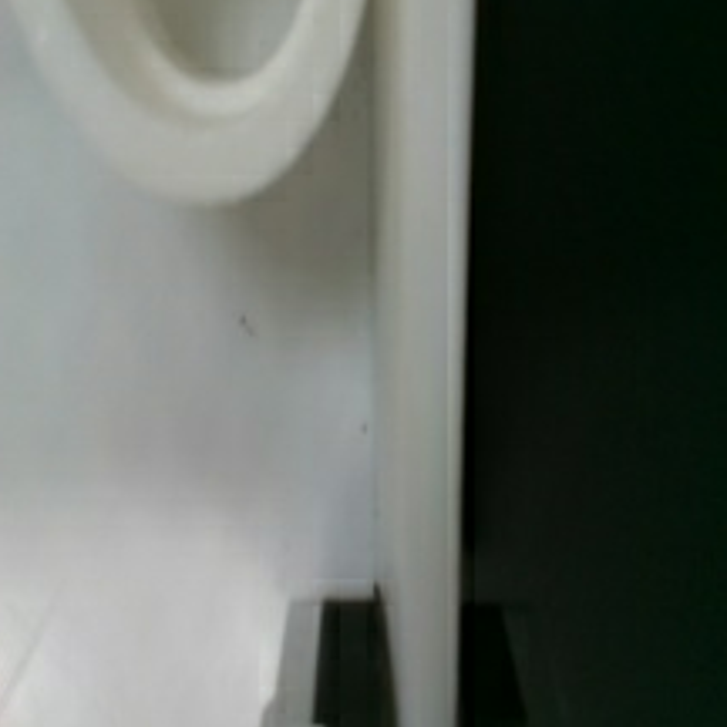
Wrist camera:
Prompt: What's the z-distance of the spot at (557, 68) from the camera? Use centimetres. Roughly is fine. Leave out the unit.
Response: 9

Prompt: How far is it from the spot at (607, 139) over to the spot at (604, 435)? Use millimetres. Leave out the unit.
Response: 30

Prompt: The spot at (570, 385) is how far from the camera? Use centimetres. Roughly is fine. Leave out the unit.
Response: 10

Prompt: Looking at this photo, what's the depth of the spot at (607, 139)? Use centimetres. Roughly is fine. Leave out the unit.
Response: 9

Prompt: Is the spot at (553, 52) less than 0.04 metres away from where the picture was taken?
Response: no

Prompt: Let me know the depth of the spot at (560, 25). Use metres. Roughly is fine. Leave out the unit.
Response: 0.09

